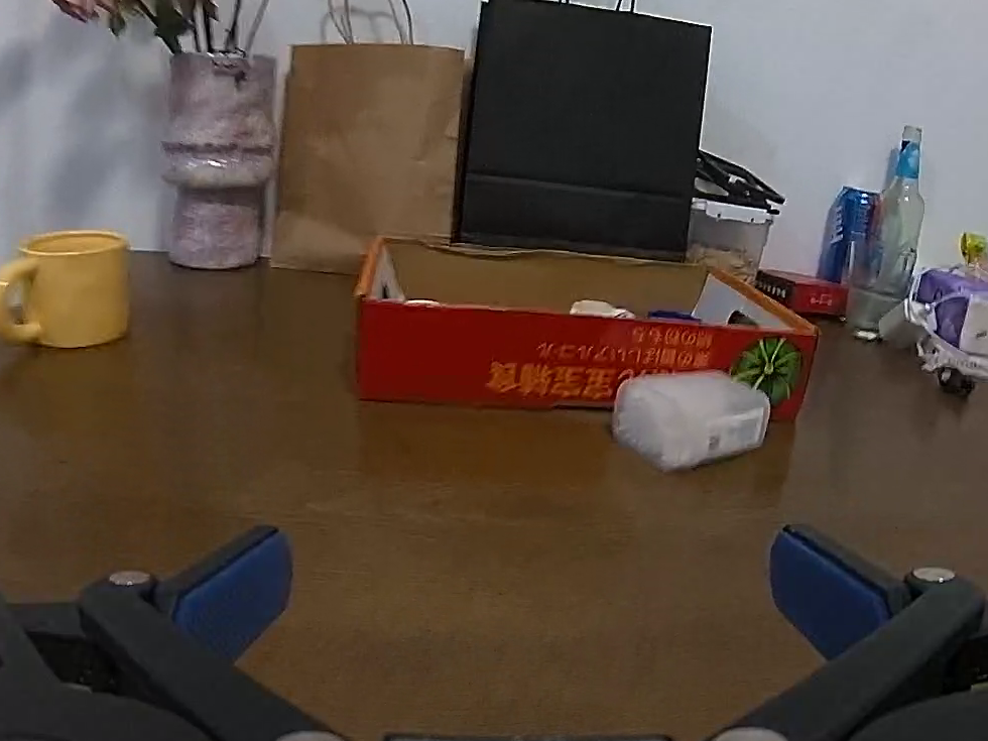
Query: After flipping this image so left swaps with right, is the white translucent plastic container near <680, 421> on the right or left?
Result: Left.
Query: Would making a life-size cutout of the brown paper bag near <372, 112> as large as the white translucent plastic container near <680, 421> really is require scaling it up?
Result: No.
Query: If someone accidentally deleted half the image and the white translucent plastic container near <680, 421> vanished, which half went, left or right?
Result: Right.
